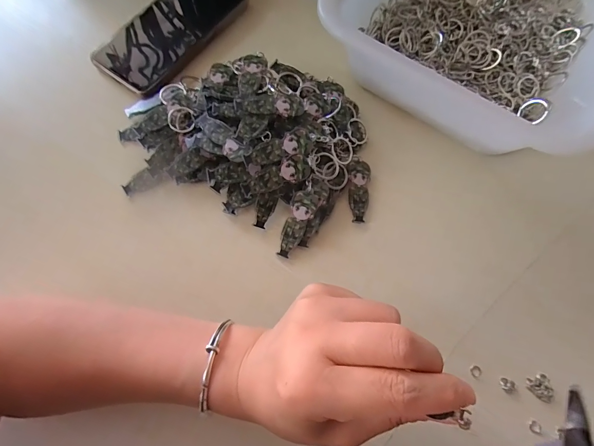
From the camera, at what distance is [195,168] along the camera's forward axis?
0.968 ft

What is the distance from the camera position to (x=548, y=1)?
388 mm

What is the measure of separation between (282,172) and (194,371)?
16.2 centimetres

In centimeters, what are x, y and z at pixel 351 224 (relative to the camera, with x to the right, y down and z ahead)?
(4.9, 0.2, 29.6)

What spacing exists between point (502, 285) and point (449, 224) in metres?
0.067

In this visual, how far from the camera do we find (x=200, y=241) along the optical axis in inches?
11.28

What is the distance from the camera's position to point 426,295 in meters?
0.275

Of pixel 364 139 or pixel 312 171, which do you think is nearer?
pixel 312 171

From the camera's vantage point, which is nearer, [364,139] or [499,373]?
[499,373]

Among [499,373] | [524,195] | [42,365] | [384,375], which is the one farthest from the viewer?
[524,195]

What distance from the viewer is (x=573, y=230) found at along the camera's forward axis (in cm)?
30.2

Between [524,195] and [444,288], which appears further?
[524,195]

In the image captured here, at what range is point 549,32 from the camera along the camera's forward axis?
0.362m

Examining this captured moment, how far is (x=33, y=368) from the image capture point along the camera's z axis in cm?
18.5

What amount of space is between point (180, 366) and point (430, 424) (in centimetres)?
18.6

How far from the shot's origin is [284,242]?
0.283 metres

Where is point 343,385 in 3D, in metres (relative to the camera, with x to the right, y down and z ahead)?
(0.019, 0.065, 0.133)

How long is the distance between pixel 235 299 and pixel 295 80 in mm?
210

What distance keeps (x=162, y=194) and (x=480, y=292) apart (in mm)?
290

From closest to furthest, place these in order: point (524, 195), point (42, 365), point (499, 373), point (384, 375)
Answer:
point (384, 375) < point (42, 365) < point (499, 373) < point (524, 195)

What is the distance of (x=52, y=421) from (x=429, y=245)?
31.6 cm

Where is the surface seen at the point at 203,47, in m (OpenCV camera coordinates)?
(-0.099, -0.186, 0.351)

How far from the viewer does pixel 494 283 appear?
0.283 m
